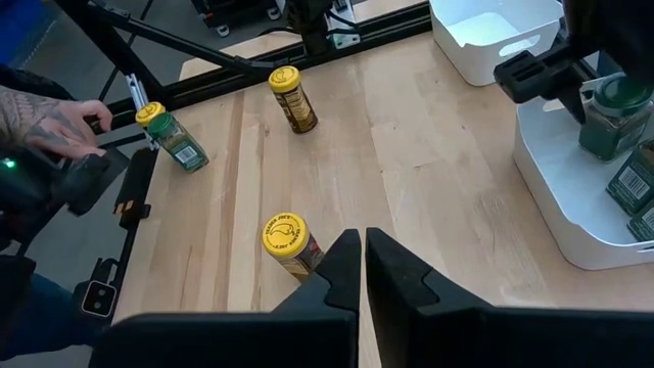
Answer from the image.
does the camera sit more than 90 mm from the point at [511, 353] no
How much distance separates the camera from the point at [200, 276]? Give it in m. 0.471 m
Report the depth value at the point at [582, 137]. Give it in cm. 39.1 cm
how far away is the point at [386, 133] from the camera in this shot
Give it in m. 0.523 m
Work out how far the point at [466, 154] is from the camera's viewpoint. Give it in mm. 461 mm
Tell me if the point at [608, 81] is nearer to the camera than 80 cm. yes
